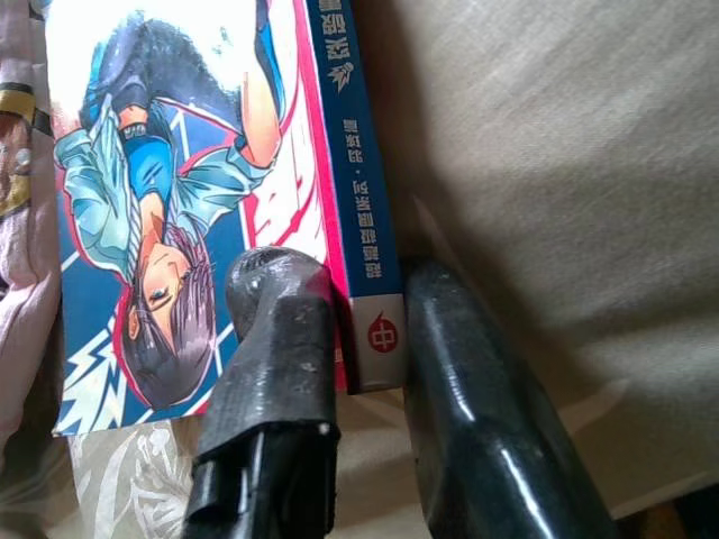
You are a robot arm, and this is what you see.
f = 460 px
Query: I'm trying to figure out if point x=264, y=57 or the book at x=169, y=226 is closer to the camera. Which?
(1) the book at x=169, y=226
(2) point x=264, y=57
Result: (2) point x=264, y=57
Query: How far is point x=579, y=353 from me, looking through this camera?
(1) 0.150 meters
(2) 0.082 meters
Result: (2) 0.082 meters
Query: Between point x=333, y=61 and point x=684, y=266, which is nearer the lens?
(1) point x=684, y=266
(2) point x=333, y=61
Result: (1) point x=684, y=266
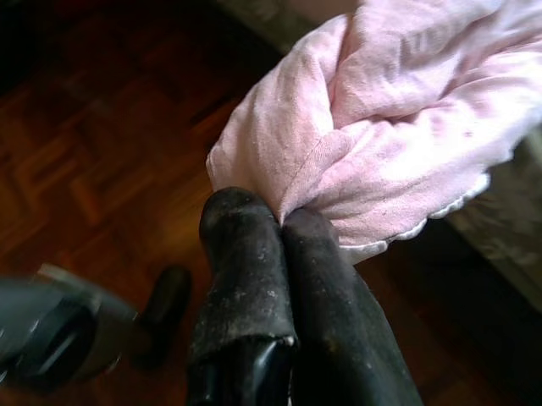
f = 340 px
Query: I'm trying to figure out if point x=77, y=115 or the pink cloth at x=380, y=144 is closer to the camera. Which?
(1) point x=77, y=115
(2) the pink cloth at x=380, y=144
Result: (2) the pink cloth at x=380, y=144
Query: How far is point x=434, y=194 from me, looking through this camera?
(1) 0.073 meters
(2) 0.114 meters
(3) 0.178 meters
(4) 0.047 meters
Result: (2) 0.114 meters
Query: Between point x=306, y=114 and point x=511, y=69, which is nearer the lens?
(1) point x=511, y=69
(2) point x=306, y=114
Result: (2) point x=306, y=114
